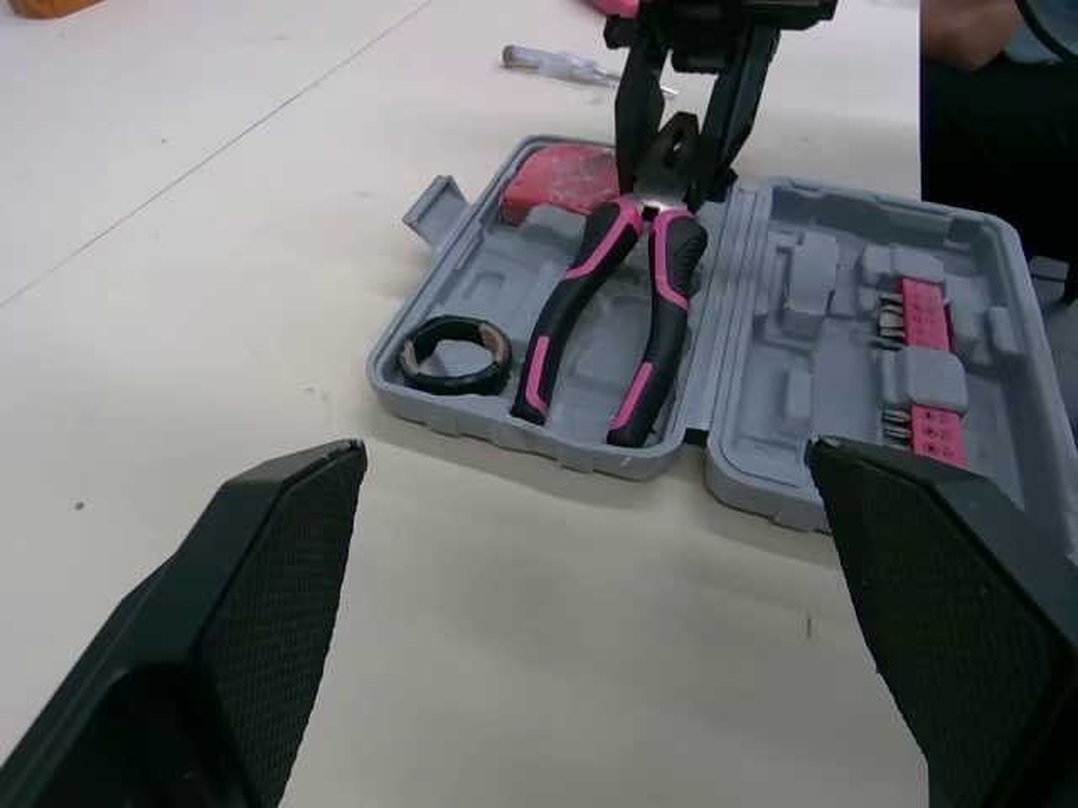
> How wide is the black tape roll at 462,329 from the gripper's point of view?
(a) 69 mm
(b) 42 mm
(b)
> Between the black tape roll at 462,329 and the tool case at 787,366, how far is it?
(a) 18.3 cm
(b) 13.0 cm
(b)
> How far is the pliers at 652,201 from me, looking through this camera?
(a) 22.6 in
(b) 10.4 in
(b)
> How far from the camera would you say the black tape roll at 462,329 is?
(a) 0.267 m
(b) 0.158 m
(a)
